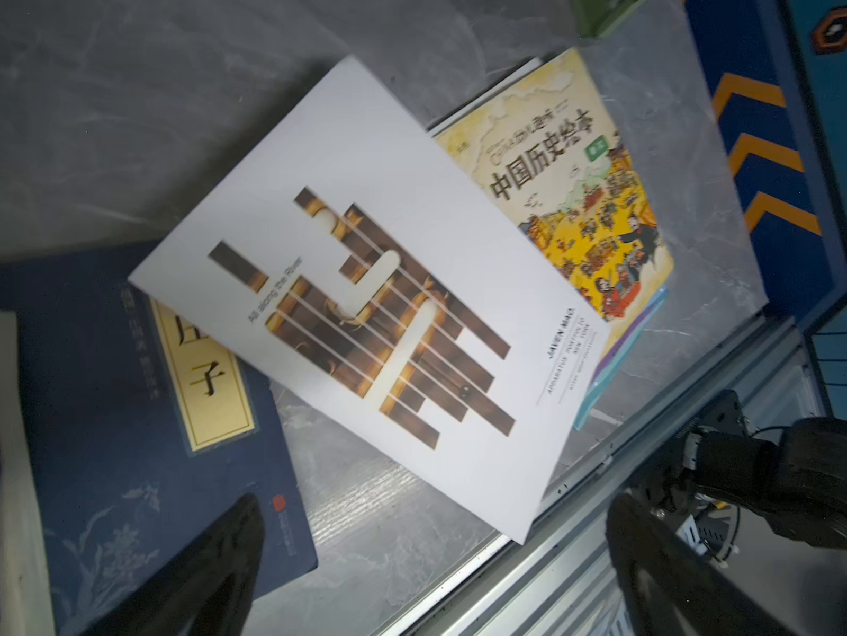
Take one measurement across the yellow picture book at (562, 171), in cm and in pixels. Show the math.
Physical size ≈ 23.7 cm
Edges: (503, 90), (654, 295)
Size in pixels = √((654 - 503)² + (295 - 90)²) = 255 px
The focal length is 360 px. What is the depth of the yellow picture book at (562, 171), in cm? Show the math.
Distance = focal length · physical size / size in pixels = 360 · 23.7 / 255 = 33.5 cm
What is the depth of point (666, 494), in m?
0.357
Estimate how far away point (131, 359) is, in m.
0.177
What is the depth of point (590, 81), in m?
0.350
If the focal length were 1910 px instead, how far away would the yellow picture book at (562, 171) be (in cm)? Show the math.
Distance = focal length · physical size / size in pixels = 1910 · 23.7 / 255 = 177.5 cm
